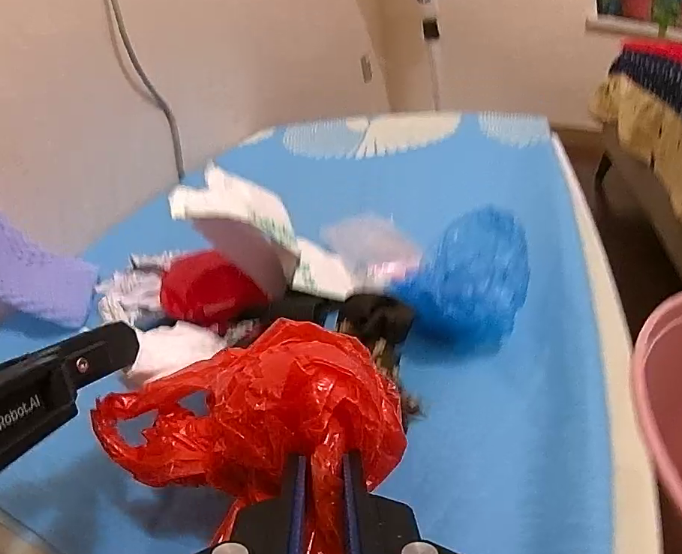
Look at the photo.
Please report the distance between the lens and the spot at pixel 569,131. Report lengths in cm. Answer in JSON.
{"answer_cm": 149.7}
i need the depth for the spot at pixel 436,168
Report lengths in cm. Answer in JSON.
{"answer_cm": 48.8}
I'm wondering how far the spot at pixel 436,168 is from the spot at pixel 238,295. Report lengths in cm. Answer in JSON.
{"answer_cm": 29.1}
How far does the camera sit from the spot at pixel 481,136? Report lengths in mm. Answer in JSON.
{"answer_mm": 564}
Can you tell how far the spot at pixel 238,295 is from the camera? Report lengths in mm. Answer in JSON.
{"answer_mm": 289}
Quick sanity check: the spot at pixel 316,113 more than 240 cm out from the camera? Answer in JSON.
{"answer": false}
